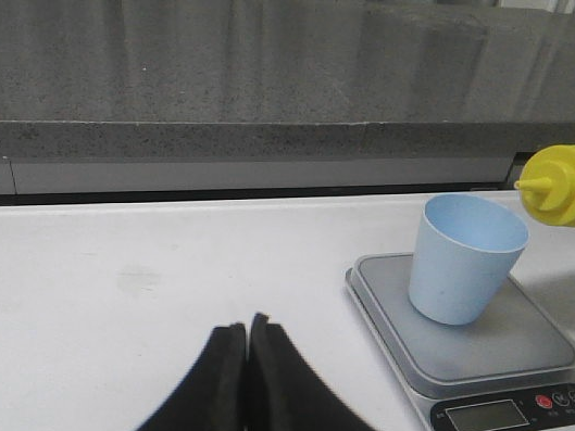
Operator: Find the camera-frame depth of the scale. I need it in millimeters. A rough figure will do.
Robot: 384 millimeters.
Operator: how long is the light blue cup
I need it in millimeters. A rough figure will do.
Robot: 100 millimeters.
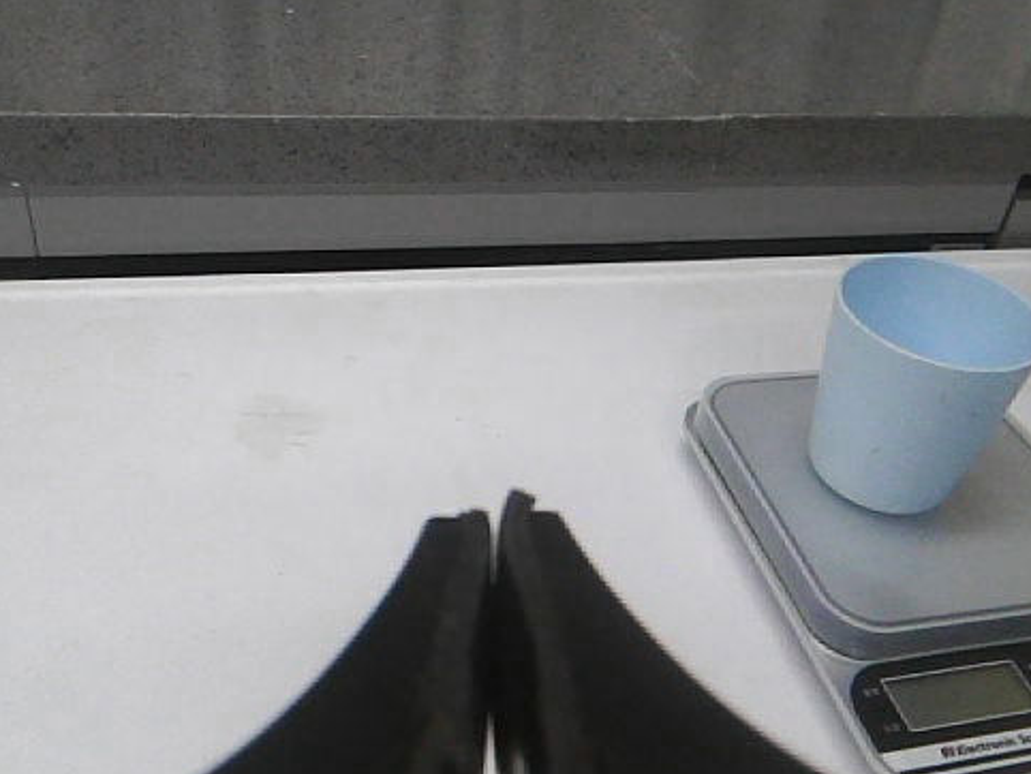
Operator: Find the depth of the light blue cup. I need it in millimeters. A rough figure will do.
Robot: 386 millimeters.
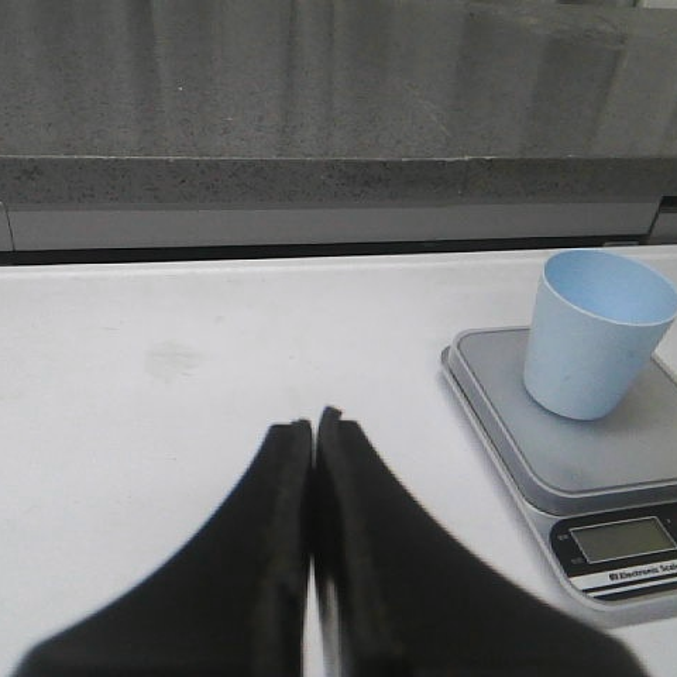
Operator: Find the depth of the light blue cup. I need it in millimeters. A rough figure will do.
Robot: 366 millimeters.
